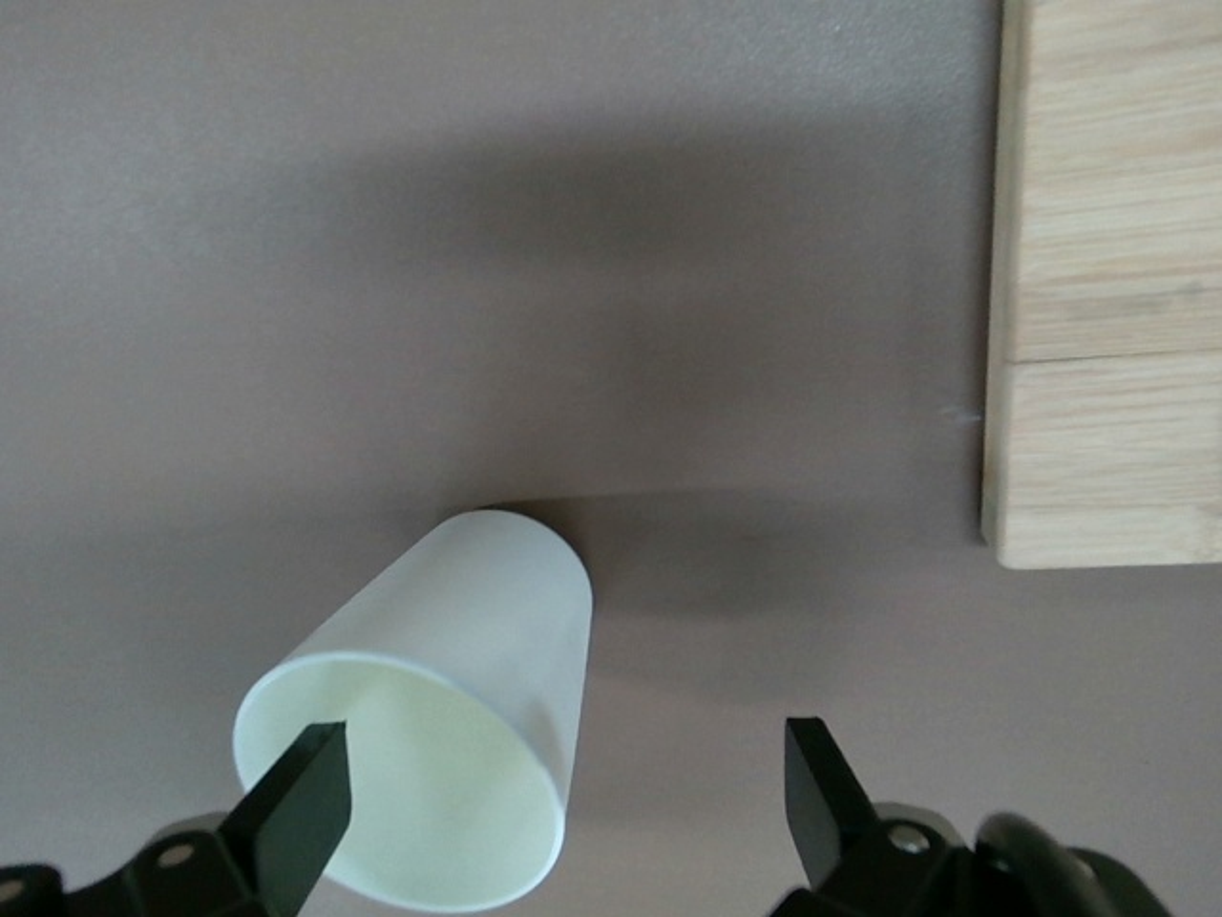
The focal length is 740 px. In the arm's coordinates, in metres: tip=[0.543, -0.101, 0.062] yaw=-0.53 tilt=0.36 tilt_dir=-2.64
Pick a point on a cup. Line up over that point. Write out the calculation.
Cup: pixel (451, 663)
Going straight down, the gripper lands at: (566, 730)
Gap right in the picture ≈ -0.021 m
Gap up in the picture ≈ 0.024 m
Picture right, in the arm's axes = (cos(yaw), sin(yaw)) = (cos(-0.53), sin(-0.53)) = (0.863, -0.506)
Picture up, in the arm's axes = (-sin(yaw), cos(yaw)) = (0.506, 0.863)
Move = gap right × picture right + gap up × picture up = -0.021 × (0.863, -0.506) + 0.024 × (0.506, 0.863) = (-0.006, 0.031) m
Target = tip + move = (0.543, -0.101) + (-0.006, 0.031) = (0.537, -0.070) m
Length of the move = √((-0.006)² + 0.031²) = 0.032 m
Lined up before moving (within 0.02 m)? 0.032 ≥ 0.02, so no
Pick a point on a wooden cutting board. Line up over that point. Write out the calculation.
Wooden cutting board: pixel (1104, 329)
Going straight down, the gripper lands at: (566, 730)
Gap right in the picture ≈ 0.111 m
Gap up in the picture ≈ 0.081 m
Picture right, in the arm's axes = (cos(yaw), sin(yaw)) = (cos(-0.53), sin(-0.53)) = (0.863, -0.506)
Picture up, in the arm's axes = (-sin(yaw), cos(yaw)) = (0.506, 0.863)
Move = gap right × picture right + gap up × picture up = 0.111 × (0.863, -0.506) + 0.081 × (0.506, 0.863) = (0.137, 0.014) m
Target = tip + move = (0.543, -0.101) + (0.137, 0.014) = (0.680, -0.087) m
Length of the move = √(0.137² + 0.014²) = 0.138 m
Lined up before moving (within 0.02 m)? 0.138 ≥ 0.02, so no
